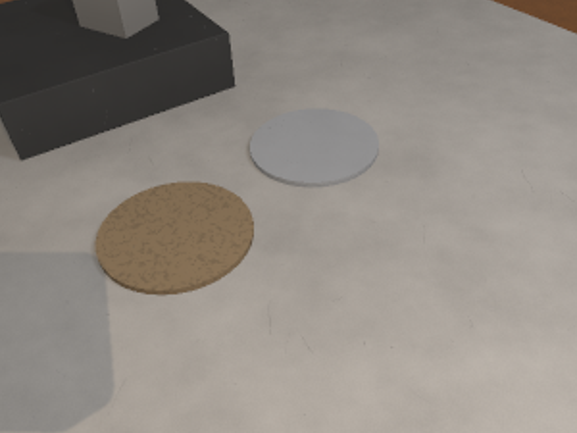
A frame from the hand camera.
Query: Compute the depth of the coaster located at (174, 237) in camera coordinates. No need to be exact. Use a full sentence.
Result: The coaster located at (174, 237) sits 35cm from the camera.
Query: Compute the depth of the box located at (91, 68) in camera coordinates. No need to be exact. Use a full sentence.
Result: The box located at (91, 68) sits 42cm from the camera.
Query: Compute the depth of the spot at (381, 428) in camera coordinates. No need to be exact. Use a full sentence.
Result: The spot at (381, 428) sits 26cm from the camera.
Query: Compute the depth of the spot at (283, 391) in camera coordinates. No need to be exact. Use a full sentence.
Result: The spot at (283, 391) sits 27cm from the camera.
